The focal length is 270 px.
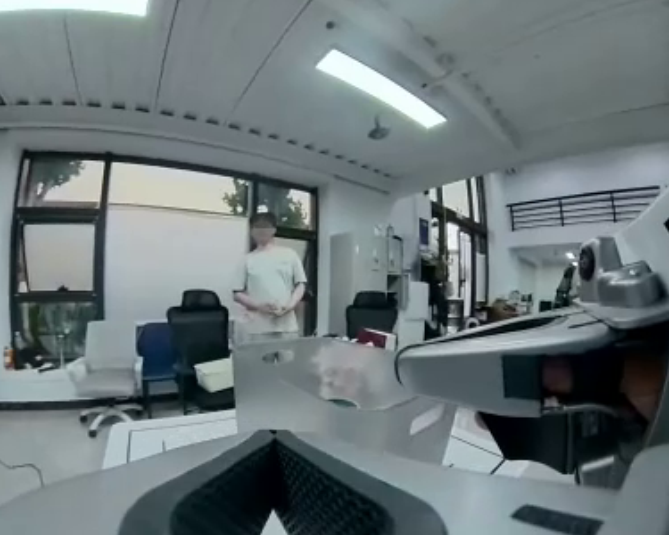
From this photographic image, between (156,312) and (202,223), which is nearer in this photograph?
(156,312)

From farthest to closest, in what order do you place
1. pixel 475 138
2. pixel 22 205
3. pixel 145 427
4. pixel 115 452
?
pixel 475 138 → pixel 22 205 → pixel 145 427 → pixel 115 452

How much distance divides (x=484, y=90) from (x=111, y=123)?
10.951 feet

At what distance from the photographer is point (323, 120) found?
2647 millimetres

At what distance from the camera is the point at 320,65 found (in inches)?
59.16

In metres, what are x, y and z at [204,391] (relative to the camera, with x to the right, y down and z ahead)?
(-0.827, 0.814, 1.499)

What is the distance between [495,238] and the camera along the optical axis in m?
5.904

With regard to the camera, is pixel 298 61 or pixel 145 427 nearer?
pixel 145 427

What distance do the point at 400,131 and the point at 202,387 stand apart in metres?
3.089

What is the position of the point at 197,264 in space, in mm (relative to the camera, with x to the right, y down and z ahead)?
(-1460, -53, 2643)

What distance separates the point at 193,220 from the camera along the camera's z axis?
8.762ft

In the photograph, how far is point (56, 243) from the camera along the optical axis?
174.8 cm

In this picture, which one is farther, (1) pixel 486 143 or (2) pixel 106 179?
(1) pixel 486 143

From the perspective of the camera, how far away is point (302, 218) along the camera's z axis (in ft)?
11.704

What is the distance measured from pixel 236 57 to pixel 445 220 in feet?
15.190

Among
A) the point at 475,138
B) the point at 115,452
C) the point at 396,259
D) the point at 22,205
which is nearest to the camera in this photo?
the point at 115,452

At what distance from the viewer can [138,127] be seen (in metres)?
2.004

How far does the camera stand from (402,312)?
11.401 feet

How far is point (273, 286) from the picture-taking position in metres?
1.958

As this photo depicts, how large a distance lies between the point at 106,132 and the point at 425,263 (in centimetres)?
422.2

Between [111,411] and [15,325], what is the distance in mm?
1385

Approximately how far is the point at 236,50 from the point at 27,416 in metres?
3.418

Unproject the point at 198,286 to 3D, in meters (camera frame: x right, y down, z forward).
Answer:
(-1.439, 0.183, 2.629)
